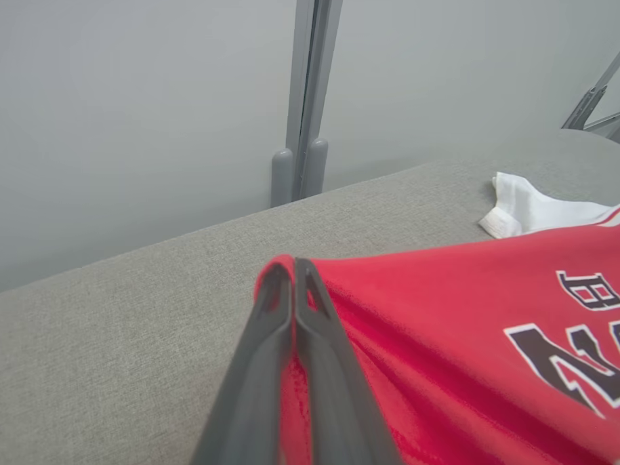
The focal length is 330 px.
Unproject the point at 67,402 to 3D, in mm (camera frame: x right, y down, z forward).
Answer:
(-128, 90, 165)

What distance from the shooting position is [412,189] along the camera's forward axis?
13.73 inches

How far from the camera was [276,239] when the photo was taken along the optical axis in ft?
0.90

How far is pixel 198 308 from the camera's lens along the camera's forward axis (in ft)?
0.71

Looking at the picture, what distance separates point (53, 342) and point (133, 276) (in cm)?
6.2

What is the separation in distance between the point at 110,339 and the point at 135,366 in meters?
0.03

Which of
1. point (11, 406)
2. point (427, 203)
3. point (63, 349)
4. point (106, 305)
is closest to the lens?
point (11, 406)

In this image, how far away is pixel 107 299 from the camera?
215mm

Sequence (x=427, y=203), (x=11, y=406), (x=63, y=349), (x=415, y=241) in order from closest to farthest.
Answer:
(x=11, y=406), (x=63, y=349), (x=415, y=241), (x=427, y=203)

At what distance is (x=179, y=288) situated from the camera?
0.745ft

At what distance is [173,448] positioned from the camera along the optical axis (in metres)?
0.16

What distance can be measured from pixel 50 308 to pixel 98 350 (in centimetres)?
5.2

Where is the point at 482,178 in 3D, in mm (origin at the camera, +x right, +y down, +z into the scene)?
(191, -60, 375)

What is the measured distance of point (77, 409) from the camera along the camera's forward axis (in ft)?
0.53

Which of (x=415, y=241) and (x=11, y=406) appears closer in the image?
(x=11, y=406)

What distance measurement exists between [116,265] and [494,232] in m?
0.31

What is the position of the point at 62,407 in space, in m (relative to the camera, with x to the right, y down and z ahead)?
(-0.130, 0.092, 0.163)

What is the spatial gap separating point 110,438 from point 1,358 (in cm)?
8.7

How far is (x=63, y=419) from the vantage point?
0.16 meters

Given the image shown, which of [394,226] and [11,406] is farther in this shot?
[394,226]

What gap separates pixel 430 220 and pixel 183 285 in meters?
0.22

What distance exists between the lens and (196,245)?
261mm

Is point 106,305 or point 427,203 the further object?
point 427,203
